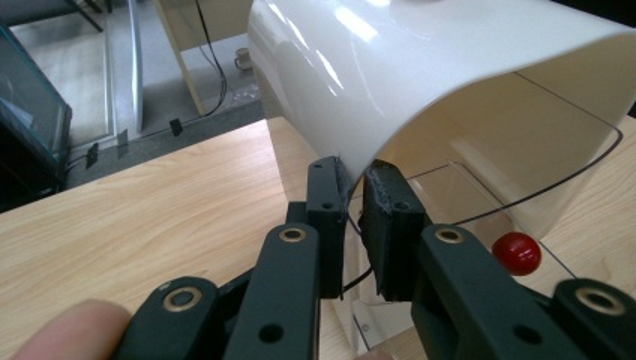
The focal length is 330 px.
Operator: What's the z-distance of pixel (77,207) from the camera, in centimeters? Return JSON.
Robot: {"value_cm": 36.3}
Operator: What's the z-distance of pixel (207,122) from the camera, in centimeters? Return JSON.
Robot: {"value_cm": 158.1}
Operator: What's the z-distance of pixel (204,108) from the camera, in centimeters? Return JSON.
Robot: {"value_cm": 163.3}
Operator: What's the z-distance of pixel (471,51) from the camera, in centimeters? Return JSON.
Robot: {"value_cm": 9.2}
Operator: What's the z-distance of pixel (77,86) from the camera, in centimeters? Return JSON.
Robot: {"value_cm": 196.2}
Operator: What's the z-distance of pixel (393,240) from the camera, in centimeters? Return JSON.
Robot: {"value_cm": 7.8}
